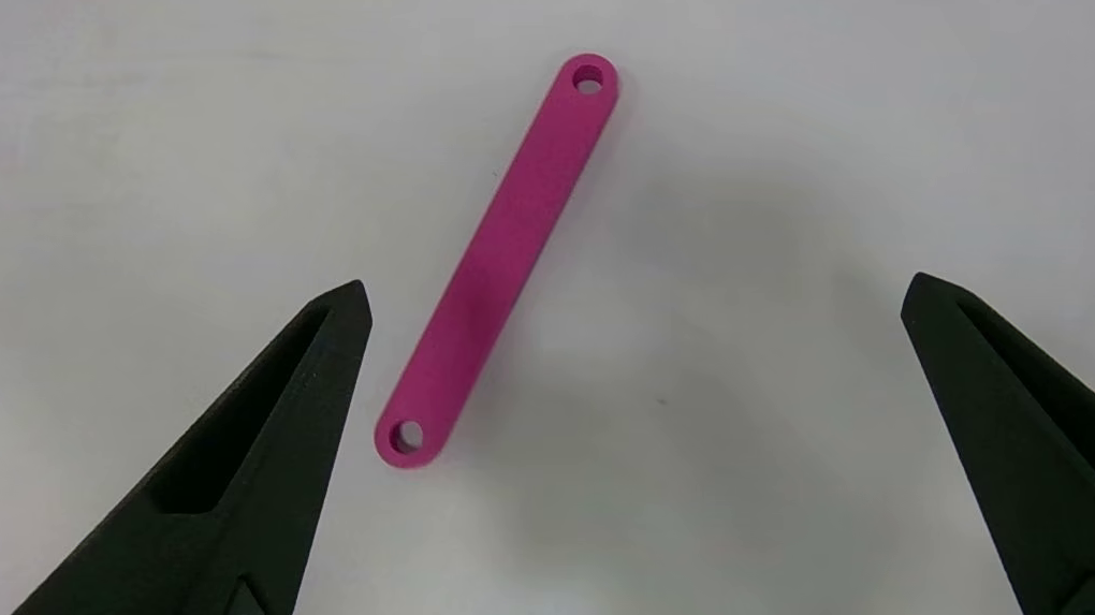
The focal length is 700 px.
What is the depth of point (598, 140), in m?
0.21
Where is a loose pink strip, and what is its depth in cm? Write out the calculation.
Position in the image: (497, 262)
Edge pixels: (394, 465), (601, 56)
Apparent size = √((601 - 394)² + (465 - 56)²) = 458 px
Actual size ≈ 12.8 cm
Depth = focal length · actual size / apparent size = 700 · 12.8 / 458 = 19.6 cm
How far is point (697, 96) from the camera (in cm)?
20.7
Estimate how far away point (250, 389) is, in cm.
9.7
